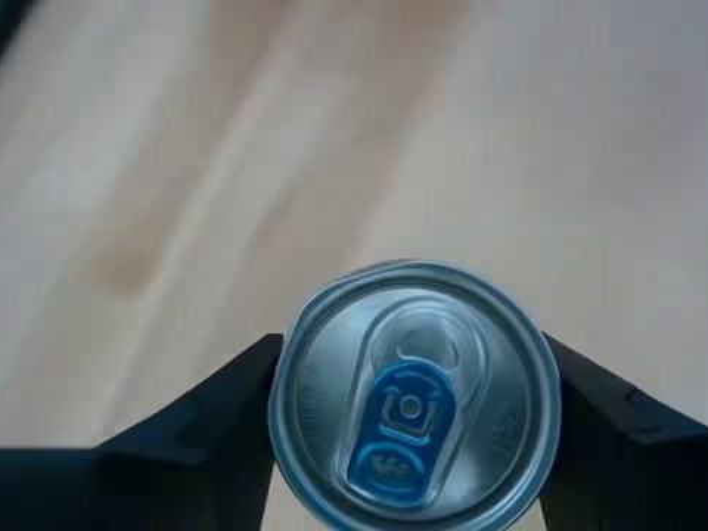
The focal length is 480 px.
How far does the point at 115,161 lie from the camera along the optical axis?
255 millimetres

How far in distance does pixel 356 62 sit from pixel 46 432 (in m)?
0.255

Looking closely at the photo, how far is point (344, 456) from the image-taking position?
7.4 centimetres

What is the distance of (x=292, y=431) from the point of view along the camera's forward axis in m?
0.076

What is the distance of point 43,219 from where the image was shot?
0.251 meters

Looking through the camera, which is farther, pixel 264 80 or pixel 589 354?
pixel 264 80

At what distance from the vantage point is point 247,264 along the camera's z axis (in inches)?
9.73

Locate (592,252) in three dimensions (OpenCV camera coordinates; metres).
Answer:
(0.120, -0.006, 0.247)

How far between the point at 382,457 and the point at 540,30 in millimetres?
265

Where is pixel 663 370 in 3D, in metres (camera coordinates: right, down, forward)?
(0.151, 0.052, 0.239)

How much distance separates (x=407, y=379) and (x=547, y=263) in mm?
193

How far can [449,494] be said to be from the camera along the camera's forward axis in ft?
0.237

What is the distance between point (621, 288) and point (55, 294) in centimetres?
29.3

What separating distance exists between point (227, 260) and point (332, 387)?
18.3 centimetres

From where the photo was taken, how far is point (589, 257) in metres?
0.247

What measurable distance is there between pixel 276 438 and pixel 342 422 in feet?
0.036

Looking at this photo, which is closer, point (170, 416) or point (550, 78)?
point (170, 416)

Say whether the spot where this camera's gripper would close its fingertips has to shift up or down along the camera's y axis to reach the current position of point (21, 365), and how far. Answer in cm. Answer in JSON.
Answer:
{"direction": "down", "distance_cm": 3.2}

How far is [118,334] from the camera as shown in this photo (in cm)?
24.3

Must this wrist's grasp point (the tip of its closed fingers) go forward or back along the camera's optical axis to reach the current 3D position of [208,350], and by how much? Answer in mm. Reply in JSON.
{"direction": "forward", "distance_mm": 132}

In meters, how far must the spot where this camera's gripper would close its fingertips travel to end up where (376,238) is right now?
0.143

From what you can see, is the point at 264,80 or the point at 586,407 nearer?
the point at 586,407

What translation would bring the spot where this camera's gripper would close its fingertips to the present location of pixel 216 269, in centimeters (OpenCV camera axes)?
(-7.7, -1.8, 13.7)

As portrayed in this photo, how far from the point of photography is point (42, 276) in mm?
247

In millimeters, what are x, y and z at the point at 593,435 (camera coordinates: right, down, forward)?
(31, 22, 63)
